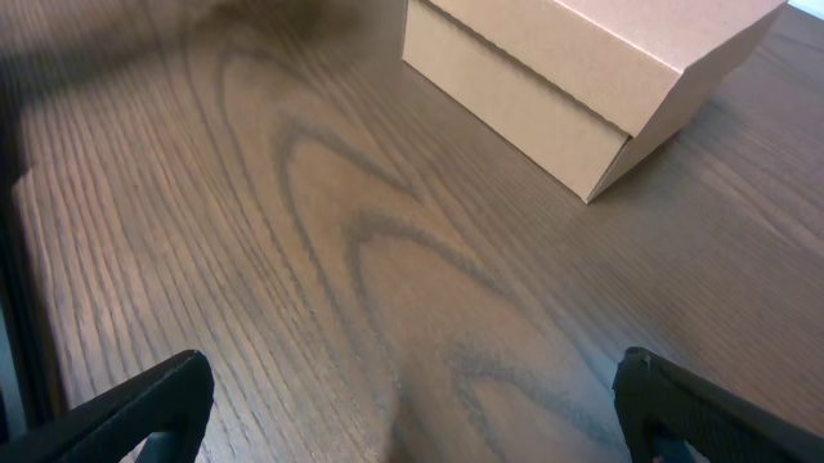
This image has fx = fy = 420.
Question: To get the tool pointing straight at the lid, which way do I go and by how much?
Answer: Aligning the claw with the lid in the gripper's own frame takes 0.100 m right and 0.067 m up.

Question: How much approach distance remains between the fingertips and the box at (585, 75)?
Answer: In the pointing direction, the distance still to close between the jaws and the box is 0.166 m.

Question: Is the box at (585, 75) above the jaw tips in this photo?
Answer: Yes.

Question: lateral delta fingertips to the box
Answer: To be in line with the box, the fingertips should slide 0.094 m right.

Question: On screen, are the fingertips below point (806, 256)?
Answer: Yes.

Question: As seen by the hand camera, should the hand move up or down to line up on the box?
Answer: Judging by the wrist camera, the tool tip reaches alignment with the box by moving up.

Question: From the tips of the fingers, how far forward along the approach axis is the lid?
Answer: The gripper's remaining advance to be level with the lid is 0.152 m.

